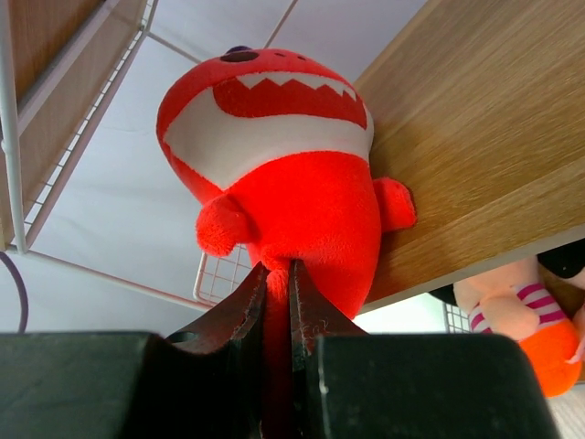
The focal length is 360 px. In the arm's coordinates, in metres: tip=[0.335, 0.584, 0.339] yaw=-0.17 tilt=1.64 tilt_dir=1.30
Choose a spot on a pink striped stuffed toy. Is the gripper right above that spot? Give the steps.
Pink striped stuffed toy: at (506, 301)
Spot straight below the gripper: (281, 268)
Error right in the image ≈ 0.005 m
Error up in the image ≈ 0.054 m (as if seen from straight overhead; perspective puts the point's pixel below the landing spot)
Image right, in the arm's axes = (cos(yaw), sin(yaw)) = (cos(-0.17), sin(-0.17)) = (0.986, -0.169)
Image up, in the arm's axes = (-sin(yaw), cos(yaw)) = (0.169, 0.986)
Move = error right × image right + error up × image up = 0.005 × (0.986, -0.169) + 0.054 × (0.169, 0.986) = (0.014, 0.052) m
Target = tip + move = (0.335, 0.584) + (0.014, 0.052) = (0.349, 0.636) m
Distance to move = √(0.014² + 0.052²) = 0.054 m
Lined up (within 0.02 m)? 0.054 ≥ 0.02, so no
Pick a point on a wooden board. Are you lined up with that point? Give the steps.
Wooden board: at (473, 95)
Spot straight below the gripper: (281, 268)
Error right in the image ≈ 0.087 m
Error up in the image ≈ 0.060 m
Image right, in the arm's axes = (cos(yaw), sin(yaw)) = (cos(-0.17), sin(-0.17)) = (0.986, -0.169)
Image up, in the arm's axes = (-sin(yaw), cos(yaw)) = (0.169, 0.986)
Move = error right × image right + error up × image up = 0.087 × (0.986, -0.169) + 0.060 × (0.169, 0.986) = (0.096, 0.044) m
Target = tip + move = (0.335, 0.584) + (0.096, 0.044) = (0.431, 0.628) m
Distance to move = √(0.096² + 0.044²) = 0.106 m
Lined up (within 0.02 m)? 0.106 ≥ 0.02, so no
